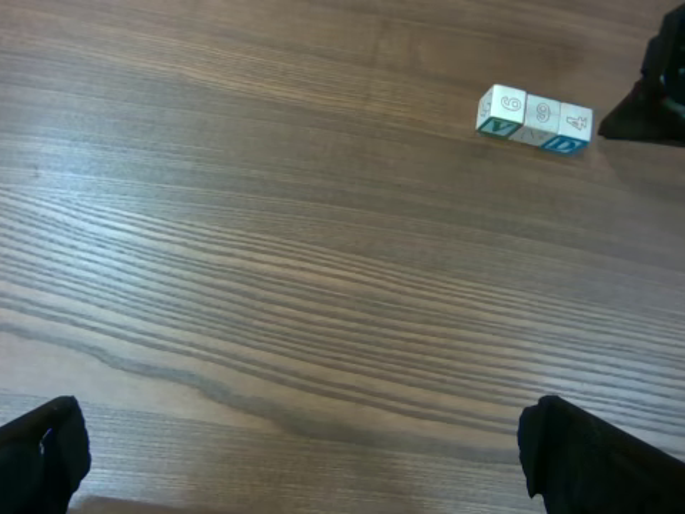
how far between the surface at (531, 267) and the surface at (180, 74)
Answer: Somewhere around 35 cm.
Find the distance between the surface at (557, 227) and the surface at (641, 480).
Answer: About 38 cm, straight-line.
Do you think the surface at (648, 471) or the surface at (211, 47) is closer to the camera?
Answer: The surface at (648, 471) is closer to the camera.
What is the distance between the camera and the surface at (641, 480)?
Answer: It's 7 cm away.
